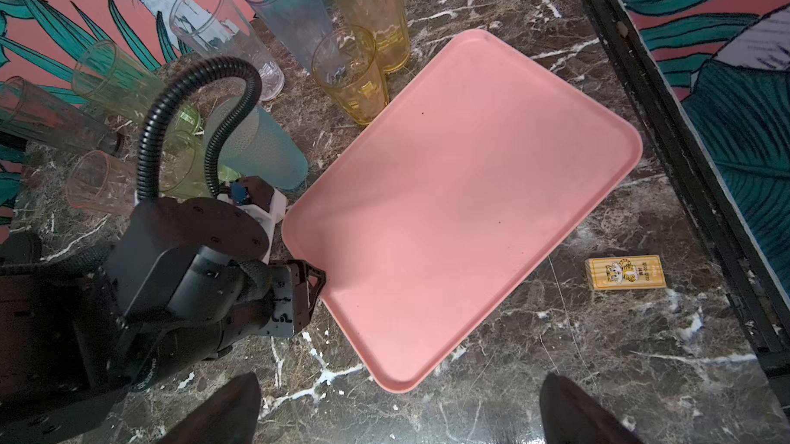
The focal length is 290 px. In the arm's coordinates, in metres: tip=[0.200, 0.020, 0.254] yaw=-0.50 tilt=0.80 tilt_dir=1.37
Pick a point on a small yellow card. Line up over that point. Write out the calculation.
Small yellow card: pixel (633, 271)
Spot straight below the gripper: (458, 339)
Gap right in the picture ≈ 0.171 m
Gap up in the picture ≈ 0.060 m
Picture right, in the arm's axes = (cos(yaw), sin(yaw)) = (cos(-0.50), sin(-0.50)) = (0.878, -0.479)
Picture up, in the arm's axes = (-sin(yaw), cos(yaw)) = (0.479, 0.878)
Move = gap right · picture right + gap up · picture up = 0.171 · (0.878, -0.479) + 0.060 · (0.479, 0.878) = (0.179, -0.029) m
Target = tip + move = (0.200, 0.020) + (0.179, -0.029) = (0.379, -0.009) m
Distance to move = √(0.179² + (-0.029)²) = 0.181 m
Lined up to begin with (within 0.02 m)? 0.181 ≥ 0.02, so no
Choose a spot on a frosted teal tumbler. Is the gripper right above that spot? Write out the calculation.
Frosted teal tumbler: pixel (260, 152)
Spot straight below the gripper: (458, 339)
Gap right in the picture ≈ -0.210 m
Gap up in the picture ≈ 0.197 m
Picture right, in the arm's axes = (cos(yaw), sin(yaw)) = (cos(-0.50), sin(-0.50)) = (0.878, -0.479)
Picture up, in the arm's axes = (-sin(yaw), cos(yaw)) = (0.479, 0.878)
Move = gap right · picture right + gap up · picture up = -0.210 · (0.878, -0.479) + 0.197 · (0.479, 0.878) = (-0.090, 0.274) m
Target = tip + move = (0.200, 0.020) + (-0.090, 0.274) = (0.110, 0.294) m
Distance to move = √((-0.090)² + 0.274²) = 0.288 m
Lined up (within 0.02 m)? 0.288 ≥ 0.02, so no
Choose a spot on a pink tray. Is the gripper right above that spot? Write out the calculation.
Pink tray: pixel (492, 156)
Spot straight below the gripper: (458, 339)
Gap right in the picture ≈ 0.053 m
Gap up in the picture ≈ 0.200 m
Picture right, in the arm's axes = (cos(yaw), sin(yaw)) = (cos(-0.50), sin(-0.50)) = (0.878, -0.479)
Picture up, in the arm's axes = (-sin(yaw), cos(yaw)) = (0.479, 0.878)
Move = gap right · picture right + gap up · picture up = 0.053 · (0.878, -0.479) + 0.200 · (0.479, 0.878) = (0.142, 0.150) m
Target = tip + move = (0.200, 0.020) + (0.142, 0.150) = (0.342, 0.170) m
Distance to move = √(0.142² + 0.150²) = 0.207 m
Lined up (within 0.02 m)? 0.207 ≥ 0.02, so no
